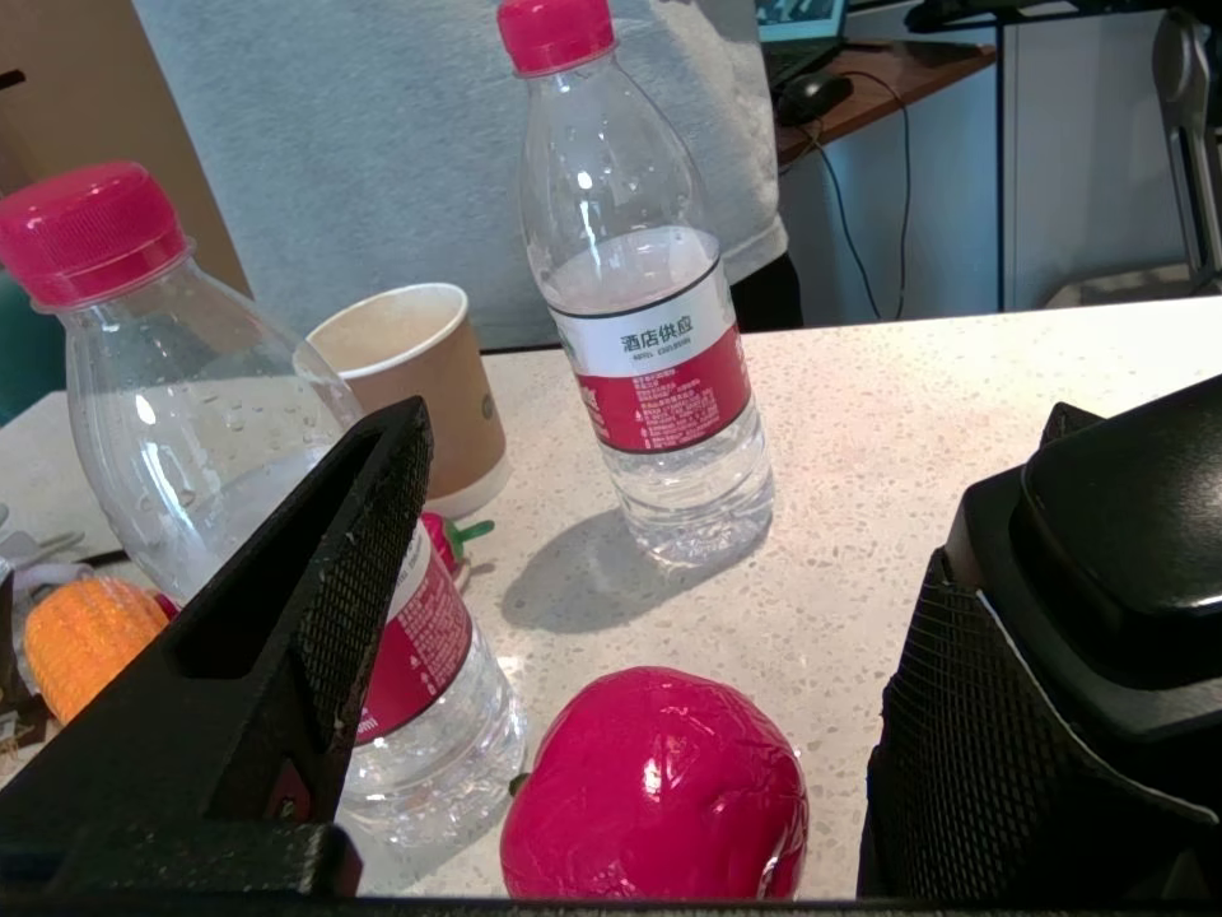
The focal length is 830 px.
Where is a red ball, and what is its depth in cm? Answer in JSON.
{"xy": [661, 810], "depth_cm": 18.3}
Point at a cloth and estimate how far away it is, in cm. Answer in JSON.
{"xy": [349, 97], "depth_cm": 50.4}
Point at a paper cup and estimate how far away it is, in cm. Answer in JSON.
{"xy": [395, 329], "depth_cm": 38.9}
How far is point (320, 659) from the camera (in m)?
0.09
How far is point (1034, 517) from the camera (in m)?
0.07
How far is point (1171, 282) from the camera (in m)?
1.45
